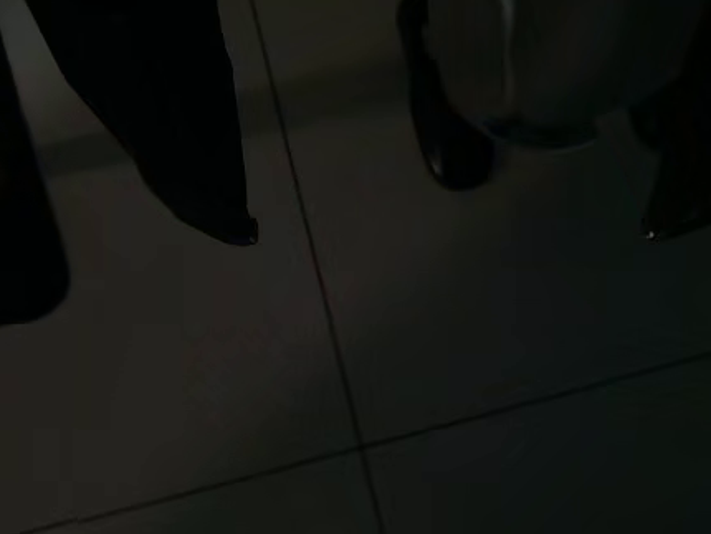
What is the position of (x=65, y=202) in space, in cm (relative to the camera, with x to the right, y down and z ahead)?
(-28.3, -6.2, 66.2)

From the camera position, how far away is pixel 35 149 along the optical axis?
0.657m

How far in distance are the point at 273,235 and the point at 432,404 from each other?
23.8 cm

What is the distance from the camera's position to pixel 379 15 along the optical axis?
645 mm

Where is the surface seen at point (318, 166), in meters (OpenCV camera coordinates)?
(-0.036, -0.098, 0.655)

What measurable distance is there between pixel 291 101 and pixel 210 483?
398 mm

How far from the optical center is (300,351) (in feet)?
2.198

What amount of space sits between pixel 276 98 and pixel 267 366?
10.44 inches

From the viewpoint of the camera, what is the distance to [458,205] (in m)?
0.661

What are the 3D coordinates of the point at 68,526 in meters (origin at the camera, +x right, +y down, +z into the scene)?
(-0.305, 0.276, 0.696)

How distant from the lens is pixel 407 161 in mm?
656

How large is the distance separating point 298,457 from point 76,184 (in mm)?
350

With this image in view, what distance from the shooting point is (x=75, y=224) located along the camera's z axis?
66.3 centimetres

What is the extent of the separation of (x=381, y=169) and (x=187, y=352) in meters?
0.269

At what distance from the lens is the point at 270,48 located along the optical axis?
0.646 meters

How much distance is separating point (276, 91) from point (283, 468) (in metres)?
0.381

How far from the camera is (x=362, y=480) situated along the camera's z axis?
68.2 cm

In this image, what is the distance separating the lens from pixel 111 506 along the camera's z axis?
689mm
